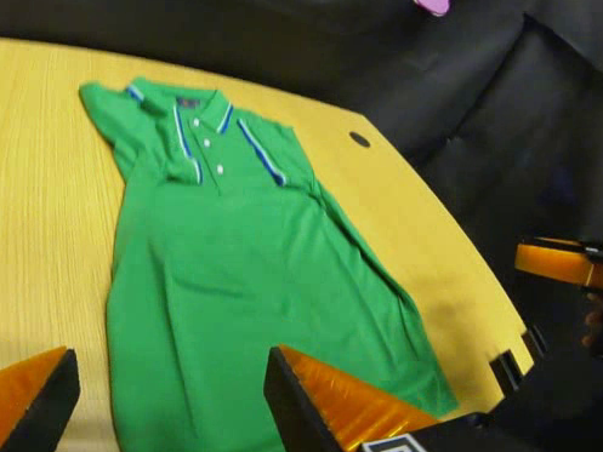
Prompt: Estimate the camera's range to pixel [146, 408]. Give it in cm.
Response: 20.1 cm

Prompt: Which of pixel [103, 337] or pixel [115, 106] is the shorter distance from the camera?
Response: pixel [103, 337]

Prompt: How far from the camera would you say pixel [216, 52] is (cm)?
Response: 60.6 cm

Prompt: What's the depth of pixel [329, 96] in this frame (cm)?
Response: 80.7 cm

Prompt: Check: pixel [252, 430] nearer than 10 cm to camera? Yes or no?
Response: no

